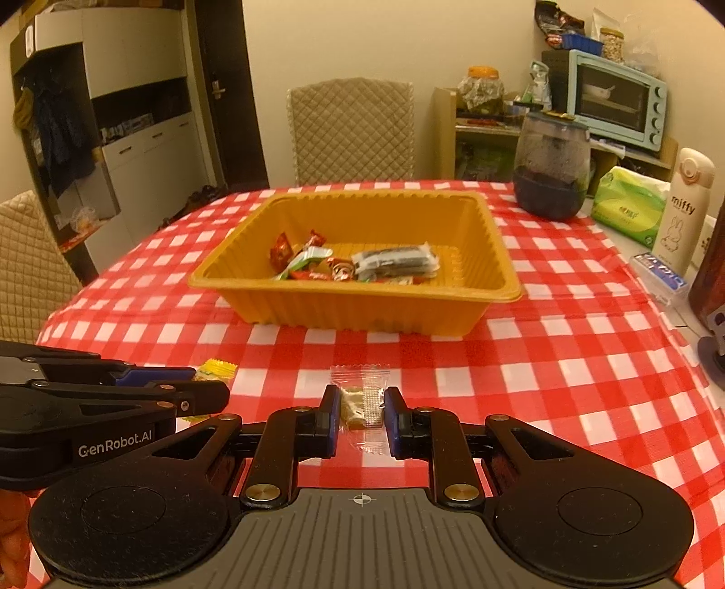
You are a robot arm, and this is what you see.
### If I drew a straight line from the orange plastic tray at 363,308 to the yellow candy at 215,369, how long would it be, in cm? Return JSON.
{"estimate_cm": 12.5}

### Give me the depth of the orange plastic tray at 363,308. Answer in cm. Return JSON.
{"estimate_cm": 26.7}

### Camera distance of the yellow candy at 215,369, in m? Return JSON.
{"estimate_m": 0.187}

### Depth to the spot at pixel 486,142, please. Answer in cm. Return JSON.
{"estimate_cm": 117.9}

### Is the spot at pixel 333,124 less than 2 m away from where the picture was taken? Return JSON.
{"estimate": true}

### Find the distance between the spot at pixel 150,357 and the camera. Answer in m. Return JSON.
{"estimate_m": 0.290}

